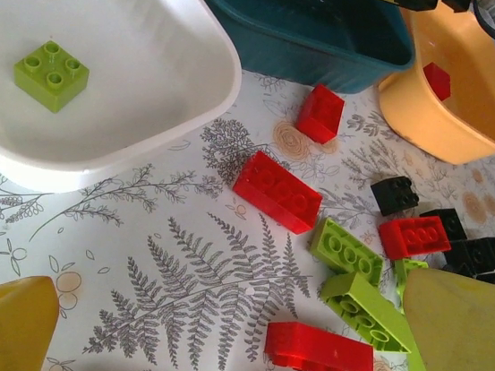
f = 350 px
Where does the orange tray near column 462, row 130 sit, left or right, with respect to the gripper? right
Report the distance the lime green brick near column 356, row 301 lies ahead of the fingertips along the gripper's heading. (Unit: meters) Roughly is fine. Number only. 0.10
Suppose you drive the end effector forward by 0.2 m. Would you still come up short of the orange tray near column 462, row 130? yes
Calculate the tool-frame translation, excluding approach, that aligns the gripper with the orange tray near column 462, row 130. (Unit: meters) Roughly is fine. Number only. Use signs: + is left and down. [-0.24, 0.05]
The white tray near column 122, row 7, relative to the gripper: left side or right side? left
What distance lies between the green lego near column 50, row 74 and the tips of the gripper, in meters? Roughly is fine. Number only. 0.18
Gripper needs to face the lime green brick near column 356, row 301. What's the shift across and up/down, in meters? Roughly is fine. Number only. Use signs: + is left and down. [-0.09, 0.12]
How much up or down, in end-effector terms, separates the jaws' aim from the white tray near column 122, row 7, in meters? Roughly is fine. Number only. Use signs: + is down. -0.06
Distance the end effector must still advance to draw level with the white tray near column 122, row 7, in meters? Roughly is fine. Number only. 0.24
